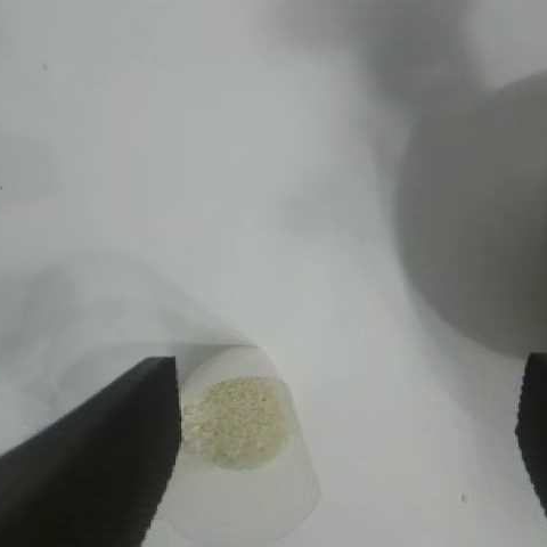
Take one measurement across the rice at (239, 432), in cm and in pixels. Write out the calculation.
Real span ≈ 4.8 cm
Edges: (239, 377), (239, 468)
Span in pixels = 468 - 377 = 91 px
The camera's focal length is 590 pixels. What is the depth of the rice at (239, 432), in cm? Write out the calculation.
Distance from the camera = focal length × real span / span in pixels = 590 × 4.8 / 91 = 31.1 cm
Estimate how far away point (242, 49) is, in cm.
30.7
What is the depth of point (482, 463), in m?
0.35
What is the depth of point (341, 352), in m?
0.33
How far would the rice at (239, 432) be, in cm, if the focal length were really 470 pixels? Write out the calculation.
Distance from the camera = focal length × real span / span in pixels = 470 × 4.8 / 91 = 24.8 cm
